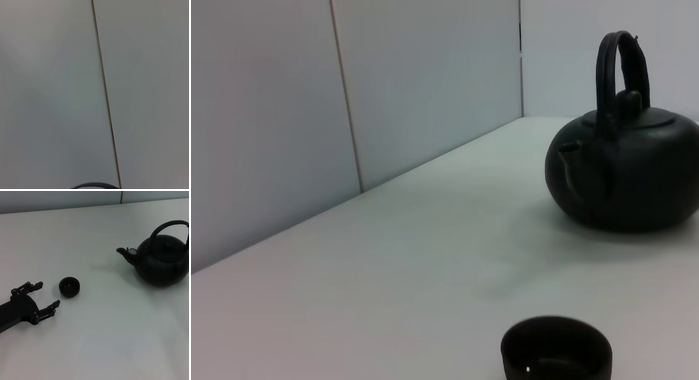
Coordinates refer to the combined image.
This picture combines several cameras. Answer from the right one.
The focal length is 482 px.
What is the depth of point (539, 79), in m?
0.813
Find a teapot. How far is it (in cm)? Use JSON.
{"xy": [627, 178], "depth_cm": 36.1}
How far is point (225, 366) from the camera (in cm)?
28.9
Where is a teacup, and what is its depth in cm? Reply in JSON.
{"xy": [556, 358], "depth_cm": 25.4}
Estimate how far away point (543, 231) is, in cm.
41.5
